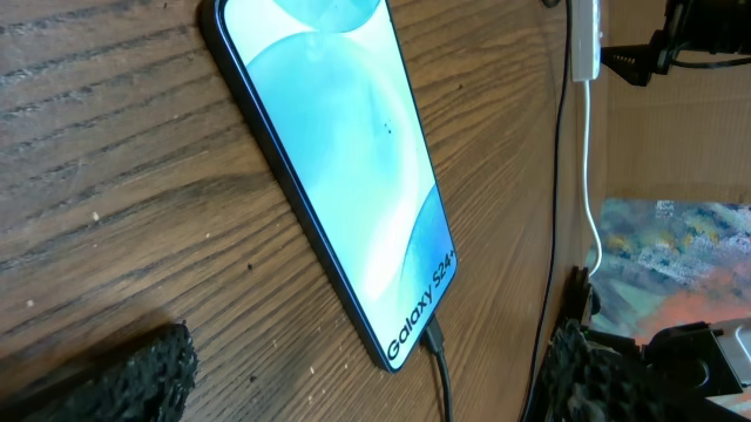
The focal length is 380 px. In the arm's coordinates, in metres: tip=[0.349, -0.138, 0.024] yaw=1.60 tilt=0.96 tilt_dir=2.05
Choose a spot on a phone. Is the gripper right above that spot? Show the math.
Phone: pixel (306, 53)
Spot straight below the gripper: (271, 311)
Gap right in the image ~ 0.007 m
Gap up in the image ~ 0.079 m
Image right, in the arm's axes = (cos(yaw), sin(yaw)) = (cos(1.60), sin(1.60)) = (-0.029, 1.000)
Image up, in the arm's axes = (-sin(yaw), cos(yaw)) = (-1.000, -0.029)
Move = gap right * image right + gap up * image up = 0.007 * (-0.029, 1.000) + 0.079 * (-1.000, -0.029) = (-0.079, 0.005) m
Goal = tip + move = (0.349, -0.138) + (-0.079, 0.005) = (0.270, -0.133) m
Length of the move = sqrt((-0.079)**2 + 0.005**2) = 0.079 m
Lined up (within 0.02 m)? 0.079 >= 0.02, so no
